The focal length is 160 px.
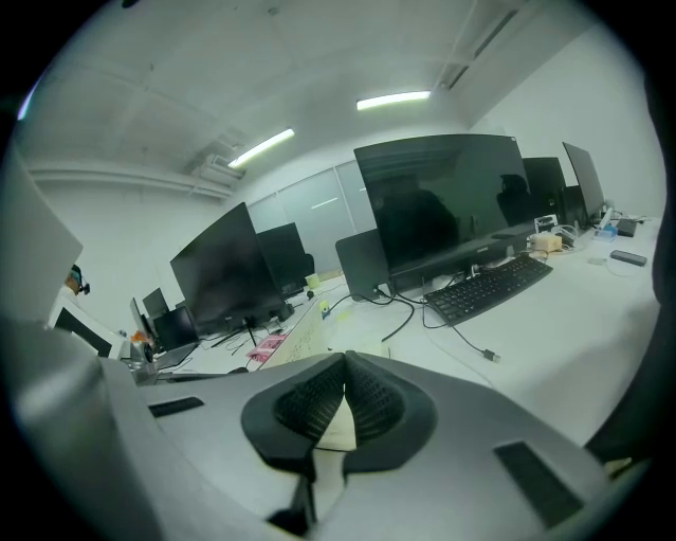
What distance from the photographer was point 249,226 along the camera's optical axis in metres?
0.471

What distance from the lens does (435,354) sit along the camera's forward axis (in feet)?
0.855

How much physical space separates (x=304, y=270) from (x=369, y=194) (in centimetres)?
83.1

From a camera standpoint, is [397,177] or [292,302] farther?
[292,302]

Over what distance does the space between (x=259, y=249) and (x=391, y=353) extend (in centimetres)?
47.1

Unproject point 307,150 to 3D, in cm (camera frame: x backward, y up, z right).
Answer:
(-287.6, 247.4, -64.0)

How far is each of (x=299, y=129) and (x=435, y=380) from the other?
13.725 feet

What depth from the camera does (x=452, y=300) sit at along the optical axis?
1.186 feet

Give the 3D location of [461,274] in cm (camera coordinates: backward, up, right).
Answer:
(-46.7, -1.3, 42.0)

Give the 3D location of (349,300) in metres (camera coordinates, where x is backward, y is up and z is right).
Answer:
(-0.680, -0.127, 0.050)

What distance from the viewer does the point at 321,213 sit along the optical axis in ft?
10.192

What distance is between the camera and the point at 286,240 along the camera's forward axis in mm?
1031

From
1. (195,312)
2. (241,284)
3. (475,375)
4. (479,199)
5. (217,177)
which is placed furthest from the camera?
(217,177)

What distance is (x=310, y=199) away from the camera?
10.099 ft

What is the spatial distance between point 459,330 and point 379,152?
1.569 feet

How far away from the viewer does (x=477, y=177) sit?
35.5 cm

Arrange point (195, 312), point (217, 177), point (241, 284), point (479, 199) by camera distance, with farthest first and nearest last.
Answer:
point (217, 177)
point (195, 312)
point (241, 284)
point (479, 199)

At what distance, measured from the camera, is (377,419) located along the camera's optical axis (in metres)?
0.066

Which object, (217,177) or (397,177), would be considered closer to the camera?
(397,177)

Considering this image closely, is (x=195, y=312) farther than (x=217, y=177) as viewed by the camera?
No

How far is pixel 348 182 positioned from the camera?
293.4 cm

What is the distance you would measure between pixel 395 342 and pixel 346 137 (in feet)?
12.274

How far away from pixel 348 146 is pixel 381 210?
3.331 metres
